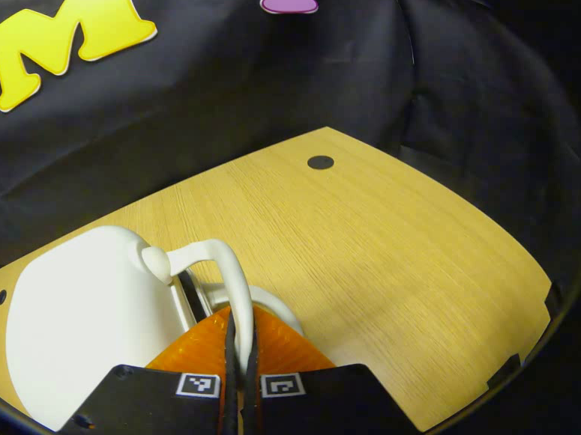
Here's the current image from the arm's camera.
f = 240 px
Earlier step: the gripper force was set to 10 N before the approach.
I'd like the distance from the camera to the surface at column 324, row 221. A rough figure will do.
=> 36 cm
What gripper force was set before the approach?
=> 10 N
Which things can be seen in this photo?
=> A white object with a curved handle, a wood-look table, a gripper with orange fingers, a dark cloth, and a yellow letter M.
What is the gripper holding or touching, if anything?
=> A curved white handle
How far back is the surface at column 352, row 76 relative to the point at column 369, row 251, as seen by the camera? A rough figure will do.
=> 11 cm
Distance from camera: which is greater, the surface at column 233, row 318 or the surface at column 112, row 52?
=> The surface at column 112, row 52
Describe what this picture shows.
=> A gripper with orange fingers is at the curved handle of a rounded white object on a wood-look table, with a dark cloth behind it.
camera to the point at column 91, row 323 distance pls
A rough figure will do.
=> 9 cm
